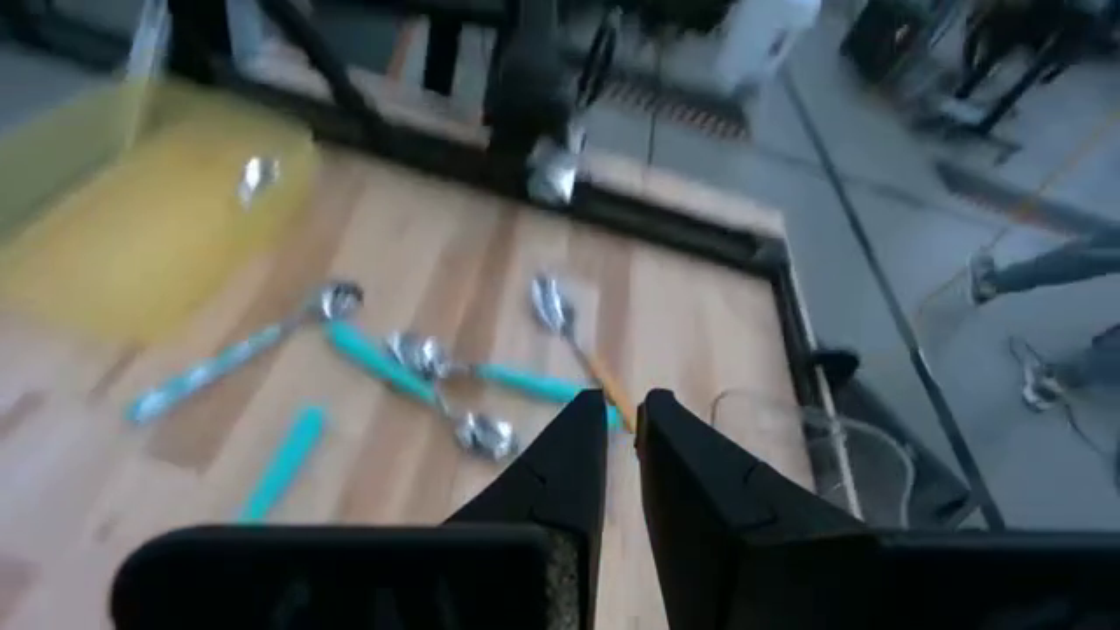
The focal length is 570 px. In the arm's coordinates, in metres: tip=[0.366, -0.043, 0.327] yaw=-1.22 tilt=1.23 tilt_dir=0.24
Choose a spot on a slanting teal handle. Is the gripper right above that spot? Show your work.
Slanting teal handle: at (305, 434)
Spot straight below the gripper: below the image
Error right in the image ≈ -0.124 m
Error up in the image ≈ 0.194 m
Image right, in the arm's axes = (cos(yaw), sin(yaw)) = (cos(-1.22), sin(-1.22)) = (0.344, -0.939)
Image up, in the arm's axes = (-sin(yaw), cos(yaw)) = (0.939, 0.344)
Move = error right × image right + error up × image up = -0.124 × (0.344, -0.939) + 0.194 × (0.939, 0.344) = (0.140, 0.183) m
New position = tip + move = (0.366, -0.043) + (0.140, 0.183) = (0.506, 0.140) m
Distance to move = √(0.140² + 0.183²) = 0.230 m
Lined up (within 0.02 m)? 0.230 ≥ 0.02, so no
